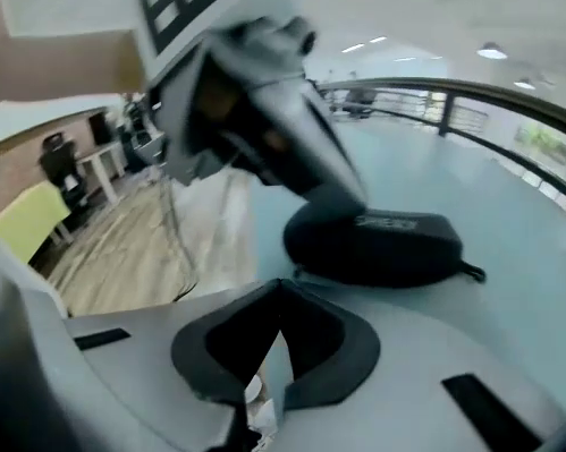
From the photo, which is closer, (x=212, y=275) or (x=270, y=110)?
(x=270, y=110)

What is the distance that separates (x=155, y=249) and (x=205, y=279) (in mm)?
561

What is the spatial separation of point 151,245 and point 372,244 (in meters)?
1.593

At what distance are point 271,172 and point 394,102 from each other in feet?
15.948

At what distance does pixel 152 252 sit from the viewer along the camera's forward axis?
46.11 inches

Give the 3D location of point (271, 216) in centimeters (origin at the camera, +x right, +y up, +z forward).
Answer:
(-1.5, 1.2, 23.0)

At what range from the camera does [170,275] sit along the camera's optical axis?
1026mm

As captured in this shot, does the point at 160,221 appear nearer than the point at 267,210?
No

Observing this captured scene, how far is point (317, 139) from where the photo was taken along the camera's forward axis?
0.091 metres

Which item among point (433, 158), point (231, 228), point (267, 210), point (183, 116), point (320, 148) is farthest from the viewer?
point (231, 228)

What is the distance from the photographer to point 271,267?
0.171m

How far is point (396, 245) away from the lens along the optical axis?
0.377 ft

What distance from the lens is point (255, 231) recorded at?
21.3 cm

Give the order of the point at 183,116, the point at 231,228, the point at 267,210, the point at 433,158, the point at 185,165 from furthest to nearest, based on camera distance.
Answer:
1. the point at 231,228
2. the point at 433,158
3. the point at 267,210
4. the point at 185,165
5. the point at 183,116

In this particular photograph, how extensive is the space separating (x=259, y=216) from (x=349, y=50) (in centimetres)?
519.2

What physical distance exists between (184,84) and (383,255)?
160mm

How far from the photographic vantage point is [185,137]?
0.255 ft

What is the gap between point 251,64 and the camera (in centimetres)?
6.1

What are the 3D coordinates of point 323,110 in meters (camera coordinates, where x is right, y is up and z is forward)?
(0.033, 0.092, 0.116)

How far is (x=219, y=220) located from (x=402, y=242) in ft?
4.771

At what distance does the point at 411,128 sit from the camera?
24.06 inches

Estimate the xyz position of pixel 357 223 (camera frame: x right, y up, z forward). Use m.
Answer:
(0.056, 0.001, 0.123)

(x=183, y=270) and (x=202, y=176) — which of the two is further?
(x=183, y=270)
